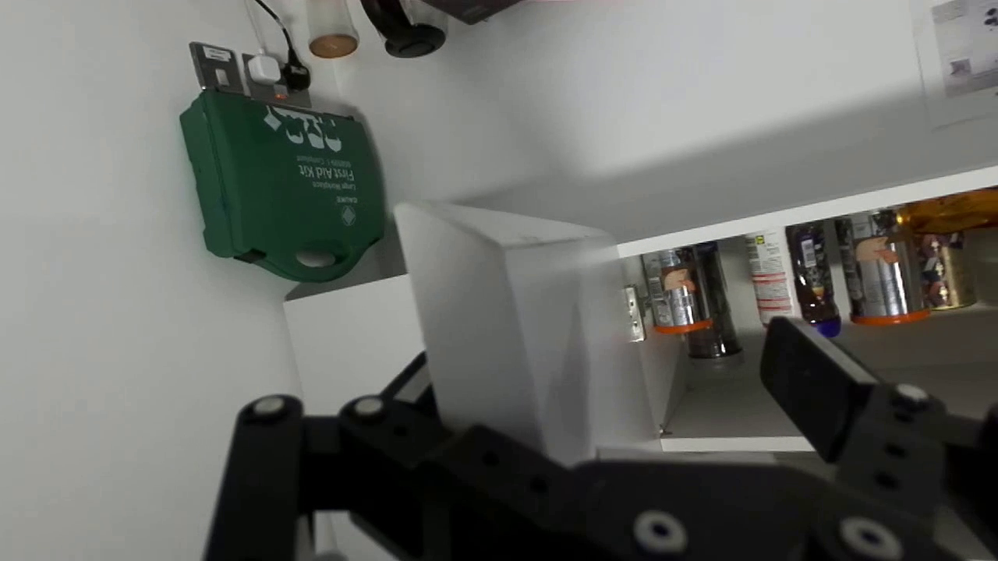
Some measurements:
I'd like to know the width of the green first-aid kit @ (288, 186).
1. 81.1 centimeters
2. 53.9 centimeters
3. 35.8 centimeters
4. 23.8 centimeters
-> 3
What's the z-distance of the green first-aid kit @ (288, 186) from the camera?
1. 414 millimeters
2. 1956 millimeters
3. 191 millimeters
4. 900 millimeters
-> 4
